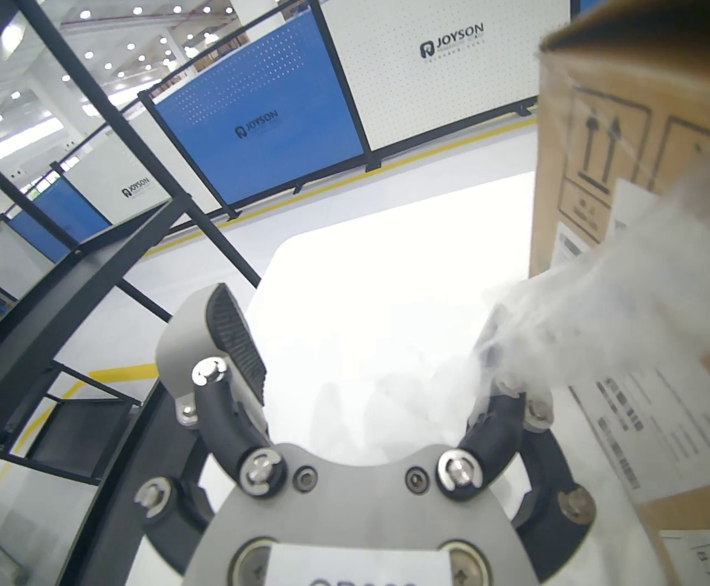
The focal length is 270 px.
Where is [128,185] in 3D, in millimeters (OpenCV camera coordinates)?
(-2239, -1042, 2429)

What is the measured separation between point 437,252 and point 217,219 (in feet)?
9.703

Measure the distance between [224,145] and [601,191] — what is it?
2.675 meters

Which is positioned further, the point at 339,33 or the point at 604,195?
the point at 339,33

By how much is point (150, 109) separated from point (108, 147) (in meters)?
0.656

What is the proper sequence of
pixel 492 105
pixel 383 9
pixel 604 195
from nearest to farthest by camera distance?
pixel 604 195
pixel 383 9
pixel 492 105

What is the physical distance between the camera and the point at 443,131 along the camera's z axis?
202.9 centimetres

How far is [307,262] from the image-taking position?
358 mm

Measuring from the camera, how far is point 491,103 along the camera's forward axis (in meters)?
1.865

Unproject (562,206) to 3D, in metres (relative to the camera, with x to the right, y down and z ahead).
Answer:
(0.086, -0.037, 0.109)

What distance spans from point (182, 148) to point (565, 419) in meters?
2.904

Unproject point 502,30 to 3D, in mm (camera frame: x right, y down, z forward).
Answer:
(908, -1683, 1548)

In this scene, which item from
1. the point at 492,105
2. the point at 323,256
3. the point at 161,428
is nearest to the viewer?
the point at 323,256

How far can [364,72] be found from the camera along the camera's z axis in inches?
70.15

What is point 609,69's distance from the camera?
0.208 feet

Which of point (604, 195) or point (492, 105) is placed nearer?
point (604, 195)

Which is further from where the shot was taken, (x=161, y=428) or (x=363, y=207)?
(x=363, y=207)

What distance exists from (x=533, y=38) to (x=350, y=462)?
8.238 ft

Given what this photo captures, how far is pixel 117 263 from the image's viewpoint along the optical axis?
339 millimetres

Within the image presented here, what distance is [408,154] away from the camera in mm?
2161

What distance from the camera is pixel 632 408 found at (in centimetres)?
9.6

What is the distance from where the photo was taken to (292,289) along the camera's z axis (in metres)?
0.330

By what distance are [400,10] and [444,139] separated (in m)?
0.888
